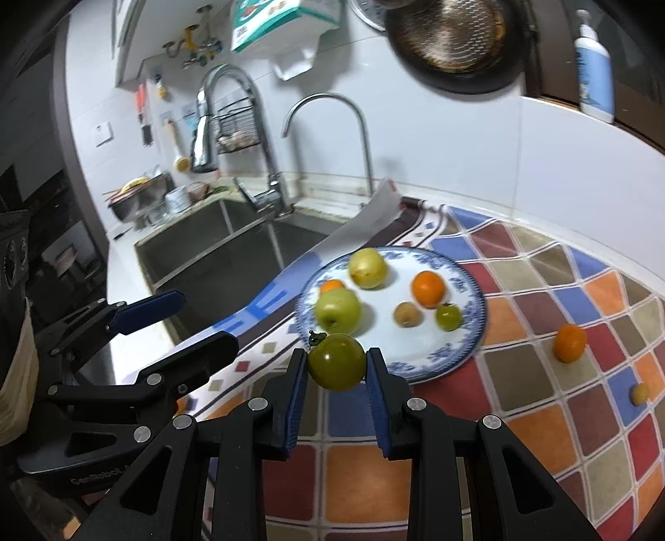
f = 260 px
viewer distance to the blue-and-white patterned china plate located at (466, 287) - 11.0 in
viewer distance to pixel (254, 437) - 2.6 in
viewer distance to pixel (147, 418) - 2.7 in
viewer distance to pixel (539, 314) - 9.4 in
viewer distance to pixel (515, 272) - 11.9 in
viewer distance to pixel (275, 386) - 3.5 in
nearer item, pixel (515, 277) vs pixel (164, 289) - Pixel (515, 277)
